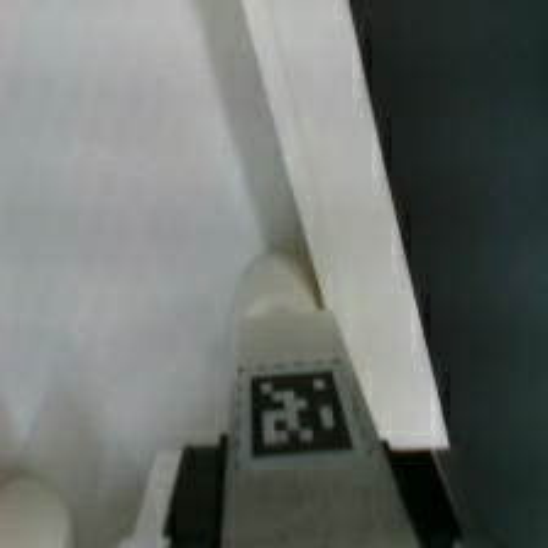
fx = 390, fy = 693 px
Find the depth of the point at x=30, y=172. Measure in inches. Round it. 5 inches
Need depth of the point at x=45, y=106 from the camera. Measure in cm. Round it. 14 centimetres
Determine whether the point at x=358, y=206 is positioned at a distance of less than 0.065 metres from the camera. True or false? False
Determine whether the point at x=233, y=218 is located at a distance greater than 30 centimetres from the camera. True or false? False
